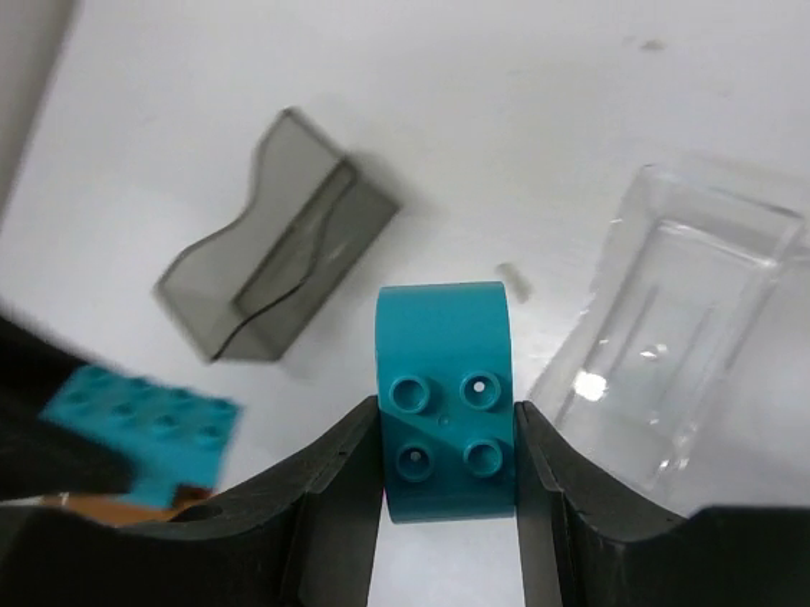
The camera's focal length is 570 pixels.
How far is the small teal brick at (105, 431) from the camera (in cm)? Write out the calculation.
Physical size ≈ 6.3 cm
Edge pixels: (41, 414), (220, 462)
Size in pixels = sqrt((220 - 41)^2 + (462 - 414)^2) = 185 px
Depth = focal length * physical size / size in pixels = 570 * 6.3 / 185 = 19.4 cm
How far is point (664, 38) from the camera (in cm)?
34.4
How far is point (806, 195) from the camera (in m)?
0.305
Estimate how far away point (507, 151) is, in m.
0.374
